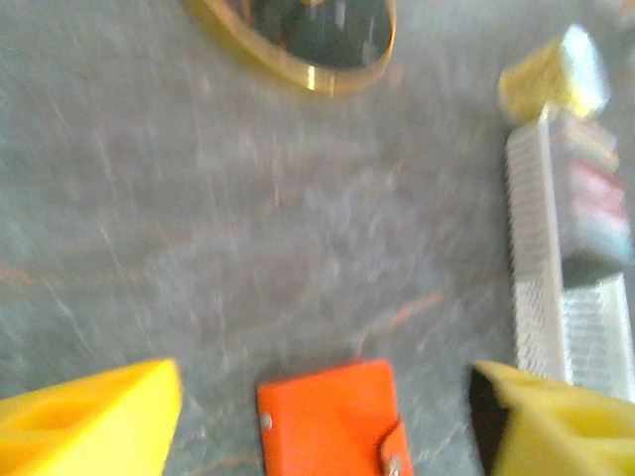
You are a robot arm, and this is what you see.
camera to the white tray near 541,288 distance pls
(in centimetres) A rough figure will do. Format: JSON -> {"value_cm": 29}
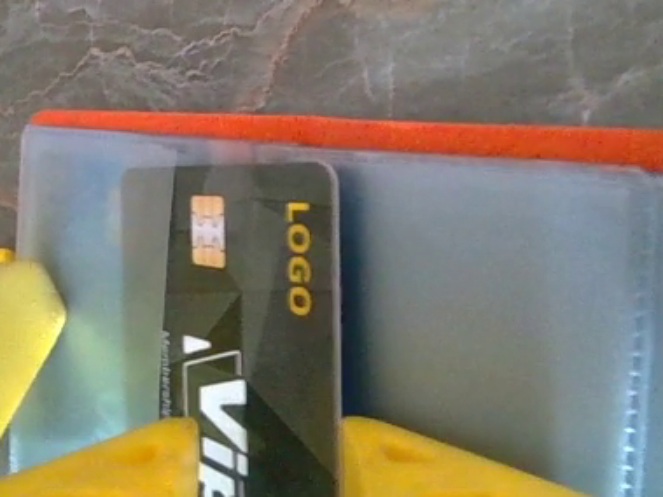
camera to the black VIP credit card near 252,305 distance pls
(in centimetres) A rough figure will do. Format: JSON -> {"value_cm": 10}
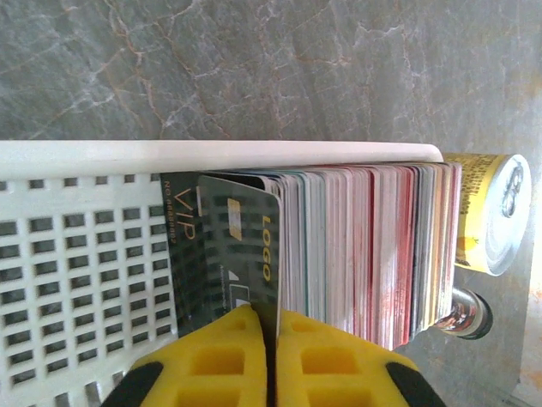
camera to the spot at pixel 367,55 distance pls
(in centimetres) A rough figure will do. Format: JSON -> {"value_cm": 19}
